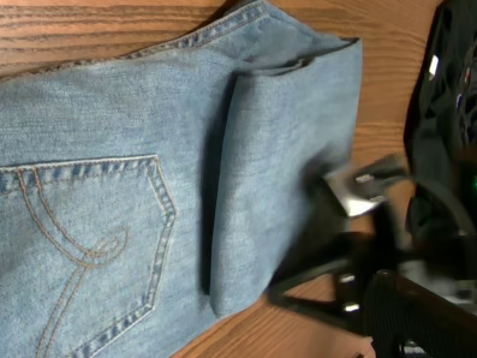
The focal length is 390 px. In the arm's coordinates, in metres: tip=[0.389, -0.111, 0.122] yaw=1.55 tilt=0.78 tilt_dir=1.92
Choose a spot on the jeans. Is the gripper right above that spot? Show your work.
Jeans: pixel (101, 174)
Spot straight below the gripper: (23, 189)
Error right in the picture ≈ 0.043 m
Error up in the picture ≈ -0.003 m
Picture right, in the arm's axes = (cos(yaw), sin(yaw)) = (cos(1.55), sin(1.55)) = (0.021, 1.000)
Picture up, in the arm's axes = (-sin(yaw), cos(yaw)) = (-1.000, 0.021)
Move = error right × picture right + error up × picture up = 0.043 × (0.021, 1.000) + (-0.003) × (-1.000, 0.021) = (0.004, 0.043) m
New position = tip + move = (0.389, -0.111) + (0.004, 0.043) = (0.393, -0.068) m
Distance to move = √(0.004² + 0.043²) = 0.043 m
Lined up (within 0.02 m)? 0.043 ≥ 0.02, so no
